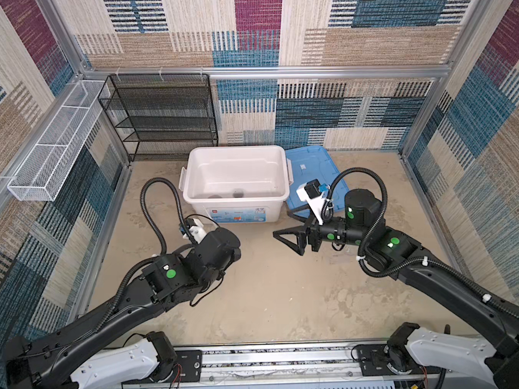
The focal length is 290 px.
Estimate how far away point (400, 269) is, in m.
0.529
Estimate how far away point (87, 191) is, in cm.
98.9
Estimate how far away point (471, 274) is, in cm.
91.0
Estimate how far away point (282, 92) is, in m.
1.066
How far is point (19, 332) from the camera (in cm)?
69.0
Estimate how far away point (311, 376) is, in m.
0.731
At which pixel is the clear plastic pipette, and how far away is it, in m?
(235, 273), 0.903 m
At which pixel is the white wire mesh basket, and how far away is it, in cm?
(43, 173), 71.7 cm
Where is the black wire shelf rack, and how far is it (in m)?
(154, 116), 1.122 m
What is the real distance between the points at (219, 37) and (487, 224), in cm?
97.0
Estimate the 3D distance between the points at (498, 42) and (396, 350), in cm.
85.5
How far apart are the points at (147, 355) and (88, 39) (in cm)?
89.3
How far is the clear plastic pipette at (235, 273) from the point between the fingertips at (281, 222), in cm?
30.1
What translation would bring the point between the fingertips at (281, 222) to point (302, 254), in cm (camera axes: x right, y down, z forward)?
3.9, 5.8, -7.1
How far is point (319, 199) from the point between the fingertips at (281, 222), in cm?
12.7
